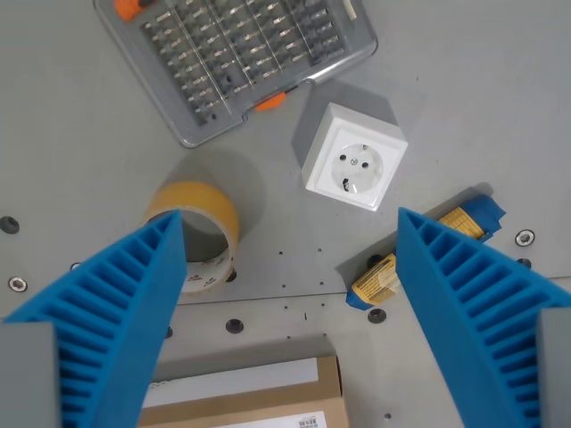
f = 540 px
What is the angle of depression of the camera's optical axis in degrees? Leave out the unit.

64

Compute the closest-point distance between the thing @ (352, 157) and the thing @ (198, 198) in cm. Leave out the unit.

6.8

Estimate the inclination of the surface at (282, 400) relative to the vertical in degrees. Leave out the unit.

0

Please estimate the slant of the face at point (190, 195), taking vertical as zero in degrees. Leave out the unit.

2

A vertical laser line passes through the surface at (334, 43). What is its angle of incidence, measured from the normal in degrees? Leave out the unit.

3

